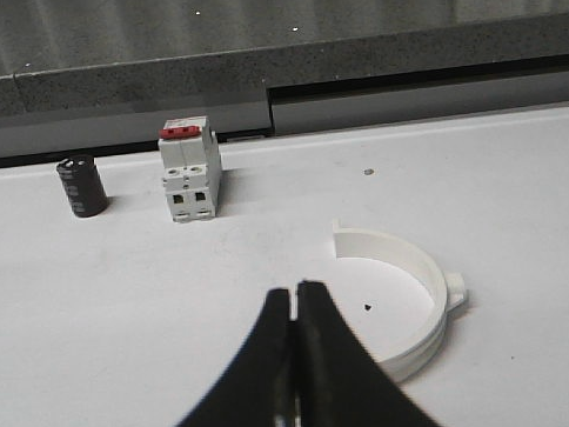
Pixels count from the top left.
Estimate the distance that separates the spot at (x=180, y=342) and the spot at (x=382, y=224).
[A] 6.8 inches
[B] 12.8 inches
[A]

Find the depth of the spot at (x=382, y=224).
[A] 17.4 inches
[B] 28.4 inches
[A]

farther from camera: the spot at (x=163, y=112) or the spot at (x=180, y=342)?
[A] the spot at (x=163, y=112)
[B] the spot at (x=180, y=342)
[A]

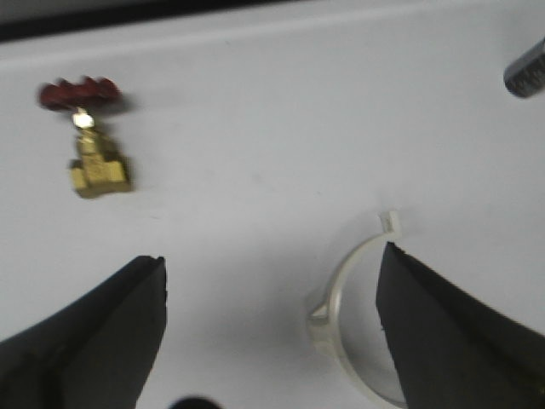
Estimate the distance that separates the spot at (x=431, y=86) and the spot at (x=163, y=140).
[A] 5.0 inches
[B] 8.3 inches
[B]

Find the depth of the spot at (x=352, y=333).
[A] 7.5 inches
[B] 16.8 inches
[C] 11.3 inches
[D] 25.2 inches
[C]

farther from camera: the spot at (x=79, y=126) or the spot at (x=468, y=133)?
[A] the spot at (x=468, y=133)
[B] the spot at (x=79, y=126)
[A]

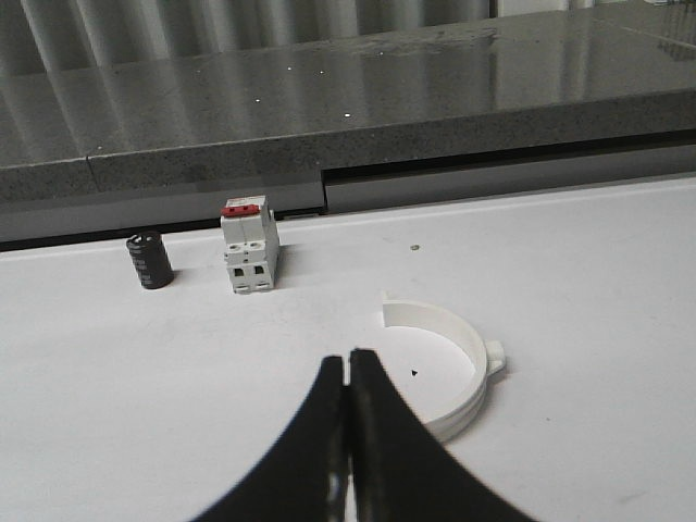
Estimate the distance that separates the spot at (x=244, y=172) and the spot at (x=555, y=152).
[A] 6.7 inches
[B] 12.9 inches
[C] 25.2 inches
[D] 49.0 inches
[B]

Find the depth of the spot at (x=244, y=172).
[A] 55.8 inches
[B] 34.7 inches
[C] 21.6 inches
[C]

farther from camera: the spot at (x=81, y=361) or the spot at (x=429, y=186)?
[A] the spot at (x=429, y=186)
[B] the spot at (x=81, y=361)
[A]

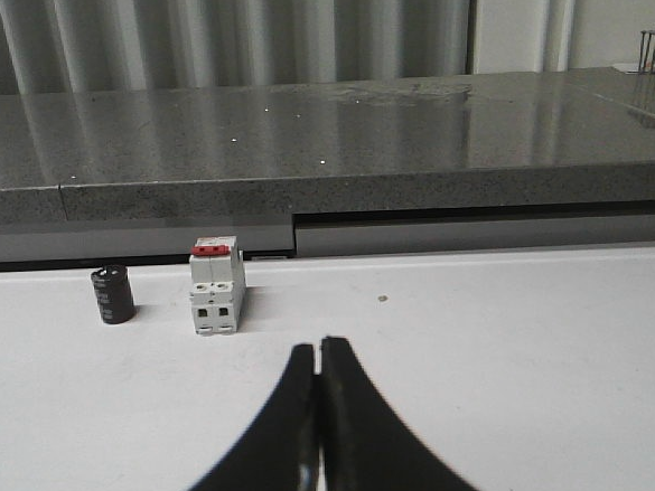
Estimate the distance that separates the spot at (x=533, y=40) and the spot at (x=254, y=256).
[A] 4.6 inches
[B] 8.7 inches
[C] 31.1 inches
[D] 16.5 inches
[C]

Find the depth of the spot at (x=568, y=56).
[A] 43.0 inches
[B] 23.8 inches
[A]

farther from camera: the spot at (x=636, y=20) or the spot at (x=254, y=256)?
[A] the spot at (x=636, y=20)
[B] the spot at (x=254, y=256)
[A]

